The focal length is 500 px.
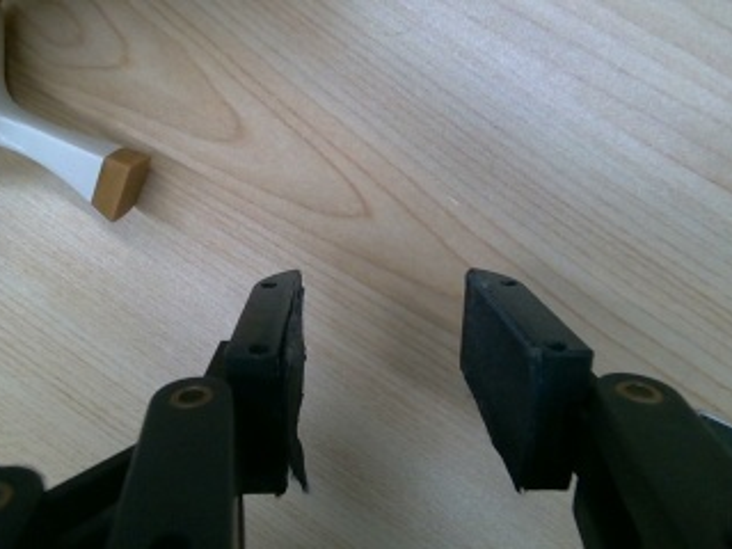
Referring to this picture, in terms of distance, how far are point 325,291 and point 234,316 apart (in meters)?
0.026

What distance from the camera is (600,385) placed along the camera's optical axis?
72 millimetres

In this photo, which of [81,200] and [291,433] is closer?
[291,433]

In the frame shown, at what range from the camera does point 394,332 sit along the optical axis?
134mm

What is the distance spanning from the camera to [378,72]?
129 mm

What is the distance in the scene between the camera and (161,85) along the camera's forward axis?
0.130 meters

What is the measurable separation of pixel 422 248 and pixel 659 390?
0.231ft

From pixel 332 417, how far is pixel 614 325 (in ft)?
0.258

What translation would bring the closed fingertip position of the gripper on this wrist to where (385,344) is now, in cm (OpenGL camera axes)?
(0.2, -1.2, -2.2)

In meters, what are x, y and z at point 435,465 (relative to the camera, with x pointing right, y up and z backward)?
(0.019, -0.052, -0.137)

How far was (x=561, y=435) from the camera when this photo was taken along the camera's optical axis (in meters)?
0.075

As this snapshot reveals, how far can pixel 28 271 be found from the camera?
0.134 metres

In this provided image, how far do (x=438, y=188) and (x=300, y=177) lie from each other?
0.036 meters

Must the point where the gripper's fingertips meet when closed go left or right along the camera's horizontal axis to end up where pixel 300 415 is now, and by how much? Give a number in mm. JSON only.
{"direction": "left", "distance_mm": 21}

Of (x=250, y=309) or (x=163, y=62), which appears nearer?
(x=250, y=309)

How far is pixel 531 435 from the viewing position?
2.93 inches

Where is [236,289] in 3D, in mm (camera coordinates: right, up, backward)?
(-35, -4, -134)

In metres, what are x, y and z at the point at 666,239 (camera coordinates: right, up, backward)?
(0.077, 0.009, -0.131)

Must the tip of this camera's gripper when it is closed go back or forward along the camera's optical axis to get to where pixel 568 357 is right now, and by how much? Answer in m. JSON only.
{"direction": "back", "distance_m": 0.042}

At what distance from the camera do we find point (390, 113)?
0.425ft

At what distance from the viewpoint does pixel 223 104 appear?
0.426ft

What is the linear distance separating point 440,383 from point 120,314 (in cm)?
9.0

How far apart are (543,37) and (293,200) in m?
0.076

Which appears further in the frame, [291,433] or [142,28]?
[142,28]

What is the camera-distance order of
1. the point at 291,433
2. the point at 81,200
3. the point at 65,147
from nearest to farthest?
the point at 291,433 < the point at 65,147 < the point at 81,200

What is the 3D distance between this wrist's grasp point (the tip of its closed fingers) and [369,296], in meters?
0.021

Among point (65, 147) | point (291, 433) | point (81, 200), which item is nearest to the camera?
point (291, 433)
